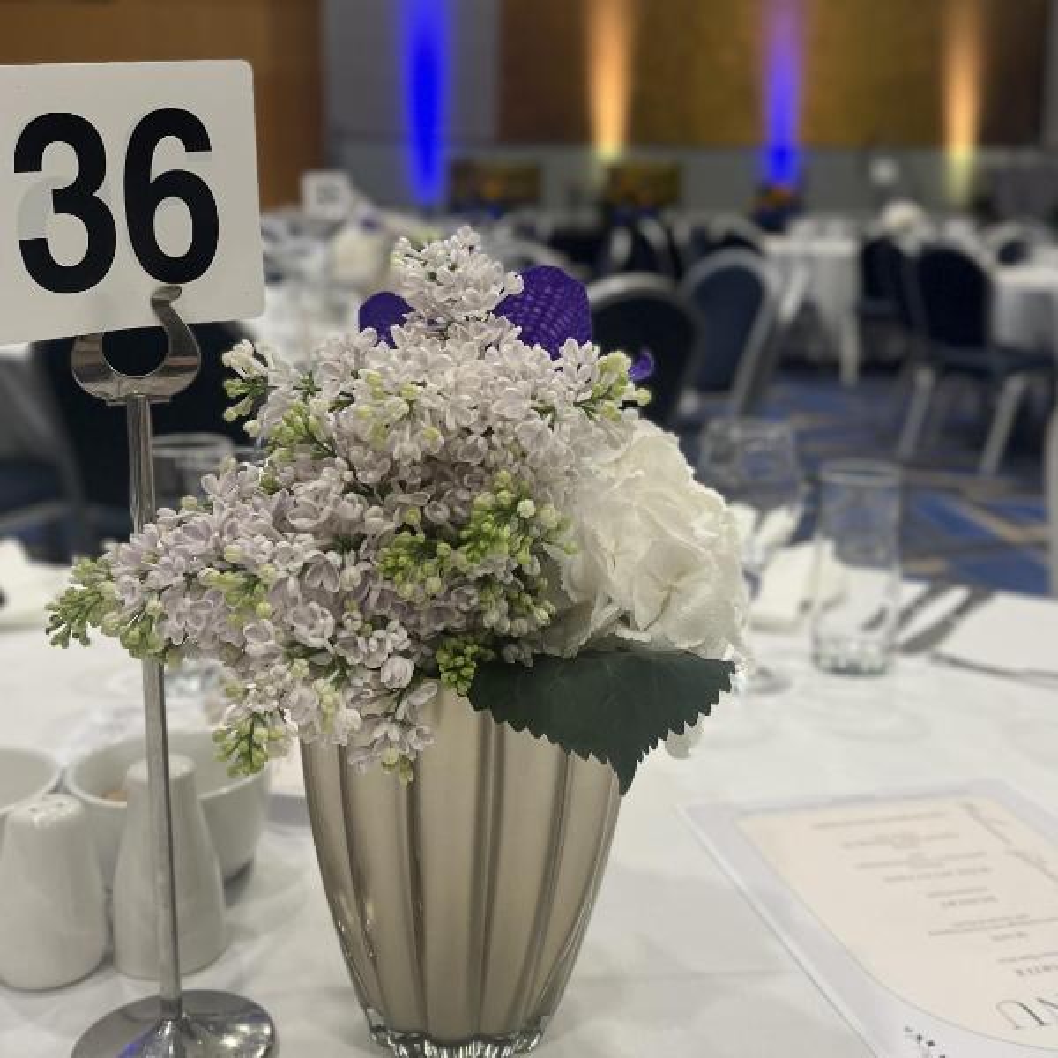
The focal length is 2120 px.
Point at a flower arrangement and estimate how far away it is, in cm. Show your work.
Location: (441, 536)
Edges: (76, 568), (727, 510)
Size in pixels = sqrt((727 - 76)^2 + (568 - 510)^2) = 654 px
Real size ≈ 23.8 cm
Distance = focal length * real size / size in pixels = 2120 * 23.8 / 654 = 77.1 cm
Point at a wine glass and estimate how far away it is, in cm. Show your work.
Location: (755, 496)
Edges: (748, 418), (776, 690)
Size in pixels = sqrt((776 - 748)^2 + (690 - 418)^2) = 273 px
Real size ≈ 16.2 cm
Distance = focal length * real size / size in pixels = 2120 * 16.2 / 273 = 125.8 cm
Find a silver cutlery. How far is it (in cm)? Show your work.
Location: (946, 623)
Edges: (901, 653), (991, 589)
Size in pixels = sqrt((991 - 901)^2 + (653 - 589)^2) = 110 px
Real size ≈ 6.8 cm
Distance = focal length * real size / size in pixels = 2120 * 6.8 / 110 = 131.1 cm
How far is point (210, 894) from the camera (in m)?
0.909
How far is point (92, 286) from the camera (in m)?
0.812
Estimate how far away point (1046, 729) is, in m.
1.149
